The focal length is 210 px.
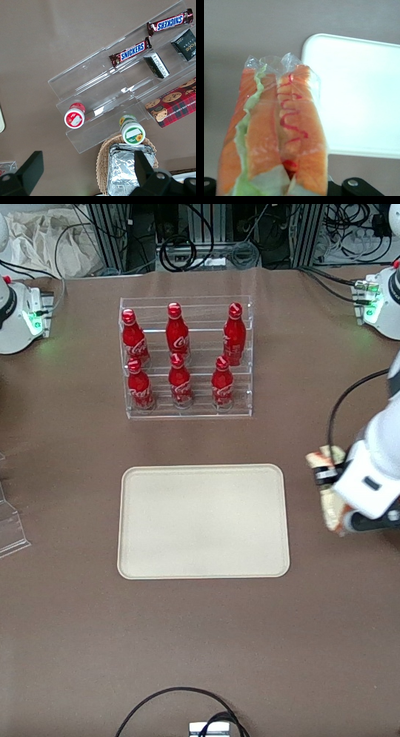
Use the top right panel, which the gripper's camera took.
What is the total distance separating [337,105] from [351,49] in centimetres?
12.3

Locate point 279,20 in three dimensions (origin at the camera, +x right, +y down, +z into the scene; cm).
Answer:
(-4.3, -15.1, 40.4)

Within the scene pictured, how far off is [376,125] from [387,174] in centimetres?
15.1

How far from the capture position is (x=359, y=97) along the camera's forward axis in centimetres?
46.4

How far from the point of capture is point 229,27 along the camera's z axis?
0.400 metres

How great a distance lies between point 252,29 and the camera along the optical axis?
1.329 ft

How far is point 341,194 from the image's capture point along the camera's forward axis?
10.8 centimetres

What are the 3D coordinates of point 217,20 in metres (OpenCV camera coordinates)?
(-0.161, -0.148, 0.395)

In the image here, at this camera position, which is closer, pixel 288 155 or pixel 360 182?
pixel 288 155

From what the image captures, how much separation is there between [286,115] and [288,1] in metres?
0.354

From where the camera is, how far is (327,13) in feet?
1.333

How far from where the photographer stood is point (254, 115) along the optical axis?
9.8cm

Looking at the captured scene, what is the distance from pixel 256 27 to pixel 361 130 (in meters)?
0.323

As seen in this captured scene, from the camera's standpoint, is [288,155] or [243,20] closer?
[288,155]

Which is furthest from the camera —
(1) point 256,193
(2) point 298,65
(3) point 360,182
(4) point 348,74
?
(4) point 348,74

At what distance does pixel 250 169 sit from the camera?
8.0 centimetres

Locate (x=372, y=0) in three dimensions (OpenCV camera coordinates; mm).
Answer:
(137, -191, 405)

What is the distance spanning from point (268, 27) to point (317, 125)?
351 millimetres

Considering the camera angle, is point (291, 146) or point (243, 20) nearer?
point (291, 146)

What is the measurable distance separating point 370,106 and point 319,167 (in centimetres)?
41.4

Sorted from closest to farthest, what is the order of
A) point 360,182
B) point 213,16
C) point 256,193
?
point 256,193, point 360,182, point 213,16

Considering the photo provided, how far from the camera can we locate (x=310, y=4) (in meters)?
0.399

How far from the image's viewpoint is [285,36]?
41.4 centimetres
